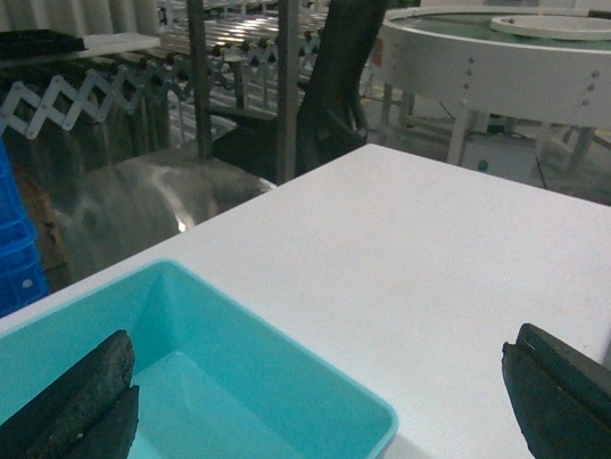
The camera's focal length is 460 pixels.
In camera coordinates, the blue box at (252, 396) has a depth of 370 mm.
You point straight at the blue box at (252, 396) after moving 34 mm left and 231 mm down.
